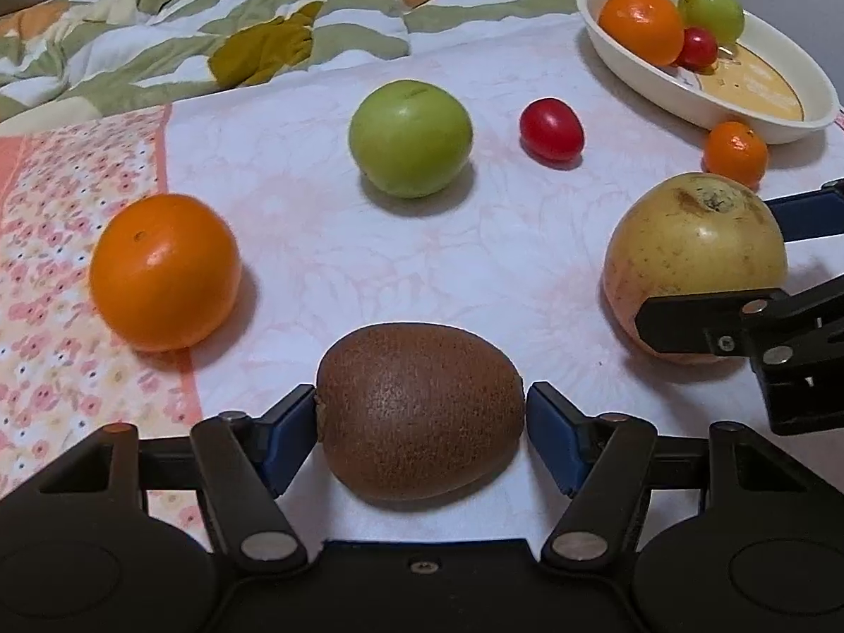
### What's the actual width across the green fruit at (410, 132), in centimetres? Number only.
5.0

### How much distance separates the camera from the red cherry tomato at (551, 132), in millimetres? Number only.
243

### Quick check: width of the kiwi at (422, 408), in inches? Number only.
2.3

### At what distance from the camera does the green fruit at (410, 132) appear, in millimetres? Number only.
205

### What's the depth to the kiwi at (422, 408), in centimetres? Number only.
13.2

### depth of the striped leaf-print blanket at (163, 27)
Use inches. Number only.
26.4

